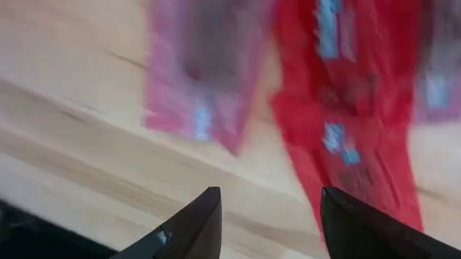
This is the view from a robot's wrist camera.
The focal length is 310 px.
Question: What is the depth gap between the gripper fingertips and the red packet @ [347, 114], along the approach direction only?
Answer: 1.4 in

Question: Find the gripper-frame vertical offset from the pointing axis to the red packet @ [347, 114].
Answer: up 0.9 in

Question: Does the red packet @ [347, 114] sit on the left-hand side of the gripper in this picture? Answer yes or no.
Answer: no

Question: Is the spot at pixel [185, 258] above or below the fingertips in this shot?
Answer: below

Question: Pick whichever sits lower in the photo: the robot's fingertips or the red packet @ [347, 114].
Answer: the robot's fingertips

